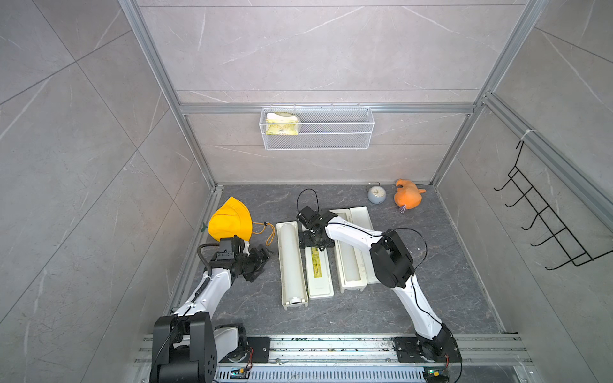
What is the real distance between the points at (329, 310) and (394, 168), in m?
0.760
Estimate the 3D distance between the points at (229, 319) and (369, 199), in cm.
78.8
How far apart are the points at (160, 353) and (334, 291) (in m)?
0.574
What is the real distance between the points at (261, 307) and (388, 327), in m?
0.447
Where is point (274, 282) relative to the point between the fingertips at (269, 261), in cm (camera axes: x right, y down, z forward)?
1.6, 8.8, 1.8
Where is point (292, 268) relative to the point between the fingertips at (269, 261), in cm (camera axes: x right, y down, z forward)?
8.7, 2.8, -0.5
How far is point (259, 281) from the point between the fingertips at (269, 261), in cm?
9.8
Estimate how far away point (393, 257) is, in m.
0.615
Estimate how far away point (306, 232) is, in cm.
91.2
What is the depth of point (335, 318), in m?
0.816
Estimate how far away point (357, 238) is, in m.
0.635
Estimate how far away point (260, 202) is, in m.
1.161
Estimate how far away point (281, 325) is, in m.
0.804
